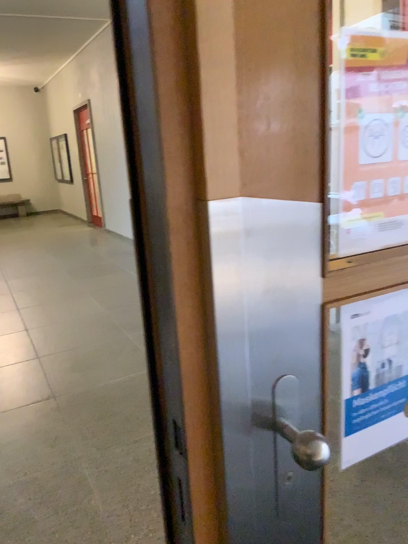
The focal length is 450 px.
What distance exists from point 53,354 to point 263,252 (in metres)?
3.11

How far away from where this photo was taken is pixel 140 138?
49cm

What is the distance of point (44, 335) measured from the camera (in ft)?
12.3

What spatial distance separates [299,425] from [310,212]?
0.30m

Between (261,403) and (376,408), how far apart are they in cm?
27

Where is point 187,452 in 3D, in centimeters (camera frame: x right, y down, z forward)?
(-2, 25, 60)

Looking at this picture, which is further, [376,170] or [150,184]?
[376,170]

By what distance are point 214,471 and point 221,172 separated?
1.28 feet

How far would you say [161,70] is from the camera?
1.54ft

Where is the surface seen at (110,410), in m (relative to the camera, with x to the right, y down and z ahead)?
(-0.52, 0.81, 2.56)

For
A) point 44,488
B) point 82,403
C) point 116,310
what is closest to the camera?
point 44,488

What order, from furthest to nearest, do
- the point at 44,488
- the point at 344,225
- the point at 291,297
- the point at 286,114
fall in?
the point at 44,488
the point at 344,225
the point at 291,297
the point at 286,114

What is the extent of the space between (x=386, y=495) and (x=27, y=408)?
196 cm

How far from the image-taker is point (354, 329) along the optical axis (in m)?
0.70

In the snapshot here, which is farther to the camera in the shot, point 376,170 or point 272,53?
point 376,170

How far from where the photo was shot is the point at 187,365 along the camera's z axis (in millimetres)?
550

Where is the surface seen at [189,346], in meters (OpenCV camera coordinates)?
(-0.02, 0.10, 0.54)

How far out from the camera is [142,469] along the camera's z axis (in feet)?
6.77

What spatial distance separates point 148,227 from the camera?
534 millimetres

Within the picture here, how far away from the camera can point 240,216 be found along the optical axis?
54 cm

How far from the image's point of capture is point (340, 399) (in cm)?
72

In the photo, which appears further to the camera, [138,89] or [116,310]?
[116,310]

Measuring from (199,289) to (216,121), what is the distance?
190mm
